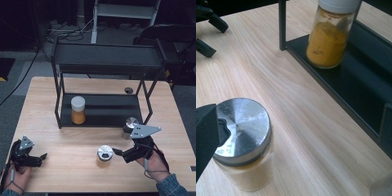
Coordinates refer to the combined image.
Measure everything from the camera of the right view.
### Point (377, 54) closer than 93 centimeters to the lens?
yes

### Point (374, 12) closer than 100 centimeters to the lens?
yes

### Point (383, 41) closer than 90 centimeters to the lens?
yes

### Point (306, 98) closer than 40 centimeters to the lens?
yes

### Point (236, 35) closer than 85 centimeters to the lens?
yes

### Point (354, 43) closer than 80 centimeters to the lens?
yes

